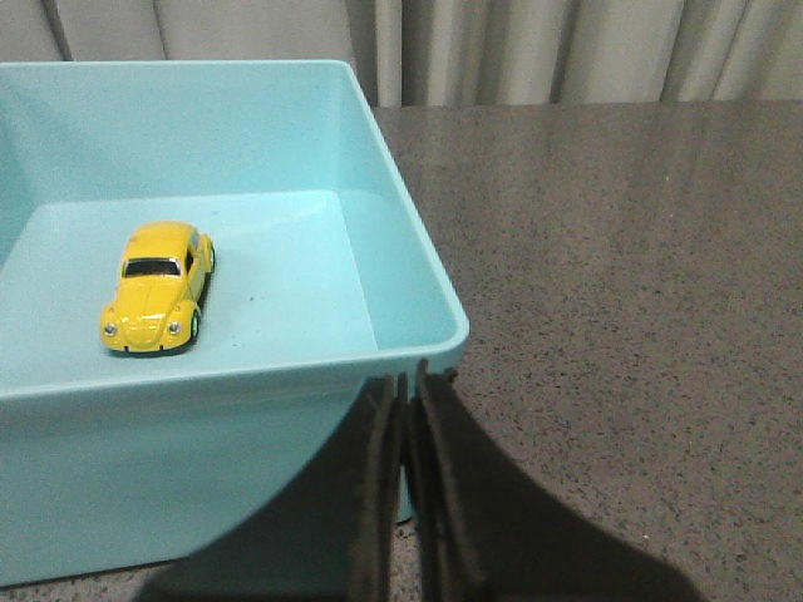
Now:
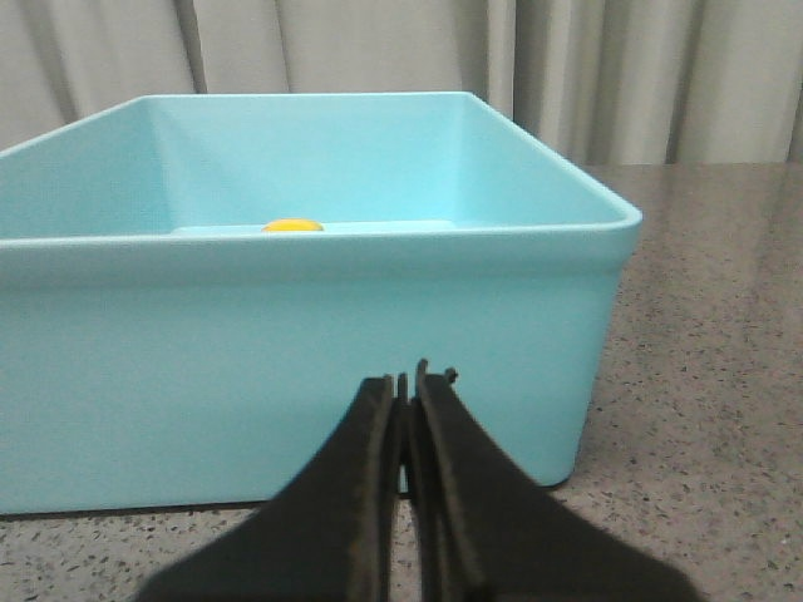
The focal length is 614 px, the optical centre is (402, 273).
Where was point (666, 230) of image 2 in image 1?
[538, 197]
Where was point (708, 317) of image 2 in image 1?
[558, 312]
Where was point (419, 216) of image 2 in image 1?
[302, 185]
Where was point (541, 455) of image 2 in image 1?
hidden
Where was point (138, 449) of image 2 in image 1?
[14, 542]
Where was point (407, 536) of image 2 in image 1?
hidden
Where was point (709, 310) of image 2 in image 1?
[560, 302]
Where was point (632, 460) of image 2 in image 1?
hidden
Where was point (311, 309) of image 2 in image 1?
[167, 432]
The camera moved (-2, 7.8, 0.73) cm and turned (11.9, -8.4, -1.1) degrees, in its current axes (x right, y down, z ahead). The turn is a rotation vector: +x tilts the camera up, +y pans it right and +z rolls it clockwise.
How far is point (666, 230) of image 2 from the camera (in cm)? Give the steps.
Same point in image 1: (538, 197)
Lens distortion: small
With the camera's turn undone = (538, 197) rotated by (-11.9, 8.4, 1.1) degrees = (636, 328)
Disparity in y = 328 - 230 = 98 px
Pixels from centre = 328 - 273 = 55 px
Depth = (focal length · move down - pixels from centre · move ahead) / disparity = (614 · 7.8 - 55 · 0.73) / 98 = (4789.2 - 40.15) / 98 = 4749.05 / 98 = 48.5 cm
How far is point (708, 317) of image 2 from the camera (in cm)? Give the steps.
Same point in image 1: (558, 312)
Lens distortion: small
With the camera's turn undone = (558, 312) rotated by (-11.9, 8.4, 1.1) degrees = (664, 454)
Disparity in y = 454 - 317 = 137 px
Pixels from centre = 454 - 273 = 181 px
Depth = (focal length · move down - pixels from centre · move ahead) / disparity = (614 · 7.8 - 181 · 0.73) / 137 = (4789.2 - 132.13) / 137 = 4657.07 / 137 = 34.0 cm
